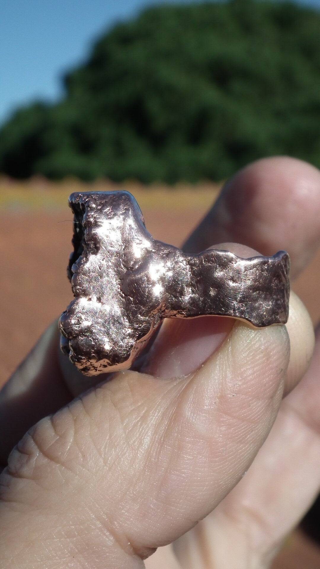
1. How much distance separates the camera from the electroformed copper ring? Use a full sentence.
Looking through the camera, the electroformed copper ring is about 9.3 centimetres away.
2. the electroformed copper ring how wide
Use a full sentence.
The estimated width of the electroformed copper ring is 2.1 centimetres.
